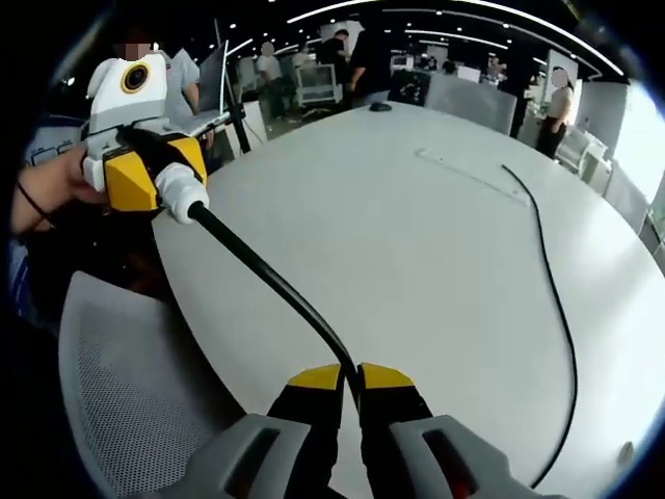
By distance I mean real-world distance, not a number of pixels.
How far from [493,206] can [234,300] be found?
0.467 meters

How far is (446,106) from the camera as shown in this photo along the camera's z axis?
80.5 centimetres

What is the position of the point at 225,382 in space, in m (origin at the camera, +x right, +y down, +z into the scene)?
(-0.129, 0.138, 0.192)

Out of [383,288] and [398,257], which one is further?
[398,257]

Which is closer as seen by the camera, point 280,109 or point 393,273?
point 393,273

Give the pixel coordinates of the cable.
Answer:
(261, 272)

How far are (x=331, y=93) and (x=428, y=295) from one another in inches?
111.18

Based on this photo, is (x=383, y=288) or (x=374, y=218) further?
(x=374, y=218)

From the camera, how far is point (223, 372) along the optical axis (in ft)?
0.654

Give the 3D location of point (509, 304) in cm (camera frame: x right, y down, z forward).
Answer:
(21.8, 5.9, 22.2)

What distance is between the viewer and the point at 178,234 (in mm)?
366

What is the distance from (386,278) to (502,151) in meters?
0.675

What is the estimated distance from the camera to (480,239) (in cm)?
29.4

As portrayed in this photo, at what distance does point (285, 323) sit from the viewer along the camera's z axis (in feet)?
0.779

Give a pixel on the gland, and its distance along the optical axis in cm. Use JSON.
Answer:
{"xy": [182, 193], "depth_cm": 7.3}

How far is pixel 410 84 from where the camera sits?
1.872 meters

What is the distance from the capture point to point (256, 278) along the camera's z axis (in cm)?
28.1

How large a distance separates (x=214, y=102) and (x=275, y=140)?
9.89 inches

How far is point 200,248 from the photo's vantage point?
32.9 cm
